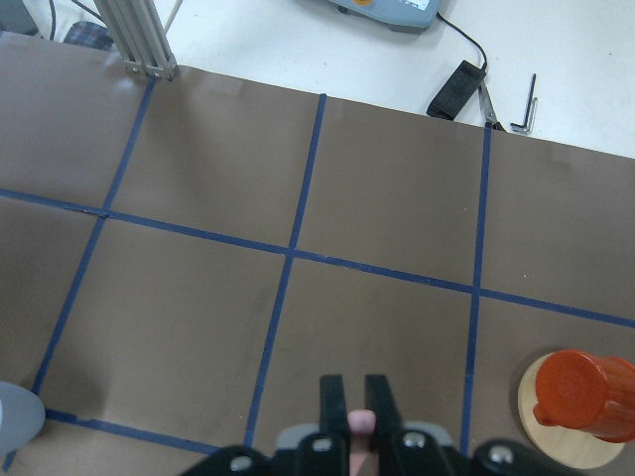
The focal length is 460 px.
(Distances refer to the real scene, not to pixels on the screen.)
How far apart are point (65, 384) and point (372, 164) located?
1.506ft

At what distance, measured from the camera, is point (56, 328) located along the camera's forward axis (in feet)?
1.768

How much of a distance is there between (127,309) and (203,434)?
0.171m

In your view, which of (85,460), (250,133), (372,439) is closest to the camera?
(372,439)

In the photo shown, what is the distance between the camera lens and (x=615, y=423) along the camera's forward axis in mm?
380

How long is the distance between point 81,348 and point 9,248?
0.161 metres

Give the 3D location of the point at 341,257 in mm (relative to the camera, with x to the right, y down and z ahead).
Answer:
(28, 24, 583)

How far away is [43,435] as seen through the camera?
19.75 inches

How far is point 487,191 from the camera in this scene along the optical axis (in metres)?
0.622

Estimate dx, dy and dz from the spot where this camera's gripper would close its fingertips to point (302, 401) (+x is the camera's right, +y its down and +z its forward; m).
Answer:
(-0.032, 0.128, 0.365)

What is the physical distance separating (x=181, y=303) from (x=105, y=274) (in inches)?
3.97

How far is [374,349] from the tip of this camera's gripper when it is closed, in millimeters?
398

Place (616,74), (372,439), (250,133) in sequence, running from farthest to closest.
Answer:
1. (616,74)
2. (250,133)
3. (372,439)

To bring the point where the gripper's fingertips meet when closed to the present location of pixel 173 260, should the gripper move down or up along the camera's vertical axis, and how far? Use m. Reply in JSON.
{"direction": "up", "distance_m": 0.030}

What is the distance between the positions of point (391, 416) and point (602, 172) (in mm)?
649

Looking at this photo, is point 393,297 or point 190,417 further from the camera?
point 393,297

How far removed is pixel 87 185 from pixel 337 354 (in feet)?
1.265

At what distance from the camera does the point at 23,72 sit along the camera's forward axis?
0.649 metres

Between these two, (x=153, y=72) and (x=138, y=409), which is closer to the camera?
(x=138, y=409)

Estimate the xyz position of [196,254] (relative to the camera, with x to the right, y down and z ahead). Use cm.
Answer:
(-15.3, 2.0, 57.5)

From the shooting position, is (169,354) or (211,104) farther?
(211,104)

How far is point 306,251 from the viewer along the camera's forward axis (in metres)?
0.584

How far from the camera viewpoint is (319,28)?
2.596ft

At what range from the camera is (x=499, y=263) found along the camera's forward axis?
0.590 meters

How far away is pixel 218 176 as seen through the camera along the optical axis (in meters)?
0.612

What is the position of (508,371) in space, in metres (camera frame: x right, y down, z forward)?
(0.224, 0.158, 0.547)

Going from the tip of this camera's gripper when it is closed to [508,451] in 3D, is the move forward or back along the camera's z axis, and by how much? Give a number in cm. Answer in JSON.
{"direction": "back", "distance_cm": 5.6}
